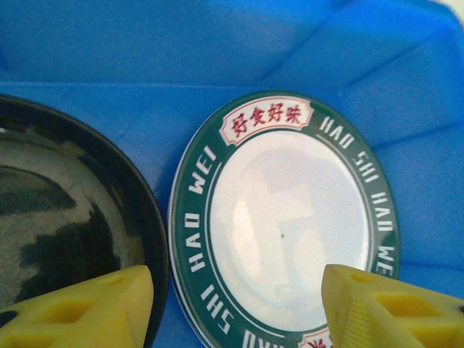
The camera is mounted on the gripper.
Operator: If you stood in front of the camera looking at it, would the black plate at (58, 218) be on your left?
Robot: no
Operator: Would turning the camera to the left make the black plate at (58, 218) drift toward the edge of the frame?
Robot: no
